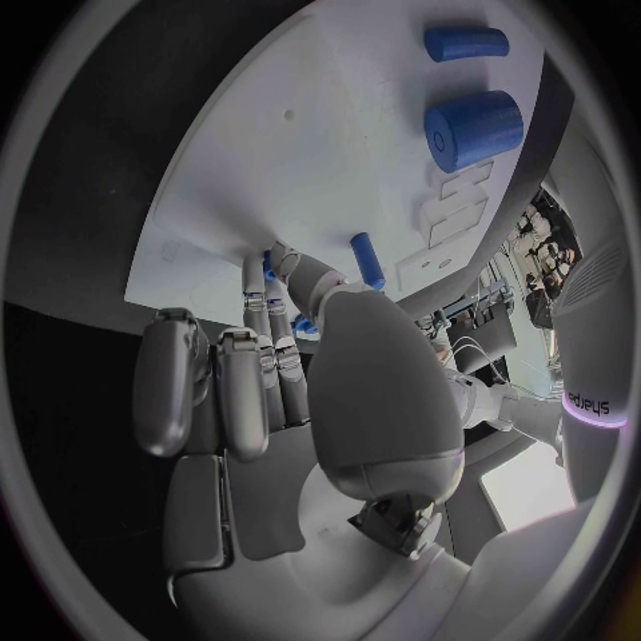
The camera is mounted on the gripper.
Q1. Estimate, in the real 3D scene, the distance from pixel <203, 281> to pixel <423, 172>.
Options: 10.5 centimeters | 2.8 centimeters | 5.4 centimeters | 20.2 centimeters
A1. 20.2 centimeters

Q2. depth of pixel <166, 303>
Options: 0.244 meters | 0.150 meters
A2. 0.150 meters

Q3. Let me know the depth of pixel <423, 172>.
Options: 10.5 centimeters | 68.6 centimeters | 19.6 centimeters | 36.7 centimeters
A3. 10.5 centimeters

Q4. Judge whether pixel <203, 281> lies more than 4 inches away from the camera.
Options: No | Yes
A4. Yes

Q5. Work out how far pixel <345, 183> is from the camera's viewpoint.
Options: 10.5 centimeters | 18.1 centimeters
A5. 10.5 centimeters

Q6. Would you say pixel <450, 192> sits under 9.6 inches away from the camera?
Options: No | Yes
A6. Yes

